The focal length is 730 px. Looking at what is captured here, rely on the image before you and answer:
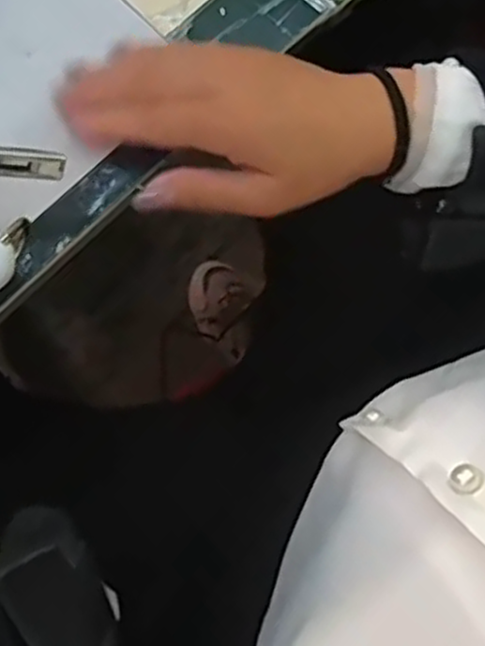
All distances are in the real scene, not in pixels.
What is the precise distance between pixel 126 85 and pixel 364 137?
11.7 centimetres

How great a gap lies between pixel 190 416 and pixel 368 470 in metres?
0.25

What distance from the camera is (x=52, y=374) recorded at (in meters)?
1.02

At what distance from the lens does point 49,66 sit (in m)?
0.36

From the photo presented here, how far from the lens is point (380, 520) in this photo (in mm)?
271

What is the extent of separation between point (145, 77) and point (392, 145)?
0.398 feet

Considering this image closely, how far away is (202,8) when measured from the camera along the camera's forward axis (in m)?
0.37

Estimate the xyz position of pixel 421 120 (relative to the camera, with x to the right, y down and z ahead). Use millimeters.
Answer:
(82, -94, 332)

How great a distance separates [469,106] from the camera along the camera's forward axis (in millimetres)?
331

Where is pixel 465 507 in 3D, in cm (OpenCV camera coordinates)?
(6.8, 5.3, 25.2)

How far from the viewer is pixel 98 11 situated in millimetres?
366

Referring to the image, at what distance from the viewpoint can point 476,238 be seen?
14.46 inches

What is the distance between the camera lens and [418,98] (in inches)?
13.15

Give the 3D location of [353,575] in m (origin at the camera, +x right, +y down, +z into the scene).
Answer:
(0.033, 0.075, 0.258)

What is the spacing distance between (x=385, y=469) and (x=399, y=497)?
2.3cm

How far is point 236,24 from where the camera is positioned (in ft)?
1.22
